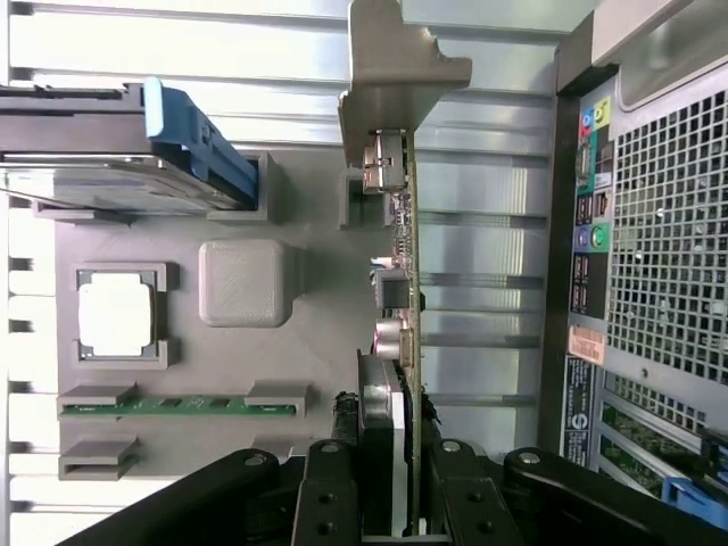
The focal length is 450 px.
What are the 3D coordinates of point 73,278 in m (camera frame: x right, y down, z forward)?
(-0.175, 0.000, 0.268)

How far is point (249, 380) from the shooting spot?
287 mm

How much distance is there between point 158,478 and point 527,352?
10.07 inches

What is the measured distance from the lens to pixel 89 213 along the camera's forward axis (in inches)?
9.36

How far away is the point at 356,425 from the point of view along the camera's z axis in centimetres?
12.4

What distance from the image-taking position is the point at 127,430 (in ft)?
0.931

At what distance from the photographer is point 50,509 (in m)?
0.295

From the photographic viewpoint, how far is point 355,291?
28.7 cm

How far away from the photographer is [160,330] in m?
0.276

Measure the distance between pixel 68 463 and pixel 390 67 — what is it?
29.0 cm

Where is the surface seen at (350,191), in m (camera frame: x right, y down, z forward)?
(-0.007, -0.047, 0.246)

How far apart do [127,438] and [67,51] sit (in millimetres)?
250

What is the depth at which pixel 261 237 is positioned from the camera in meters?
0.282

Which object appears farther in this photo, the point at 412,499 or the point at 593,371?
the point at 593,371

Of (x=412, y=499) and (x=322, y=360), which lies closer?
(x=412, y=499)

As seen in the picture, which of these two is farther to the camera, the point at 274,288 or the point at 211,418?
the point at 211,418

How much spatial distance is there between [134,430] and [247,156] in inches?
7.42

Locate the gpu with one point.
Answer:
(405, 261)
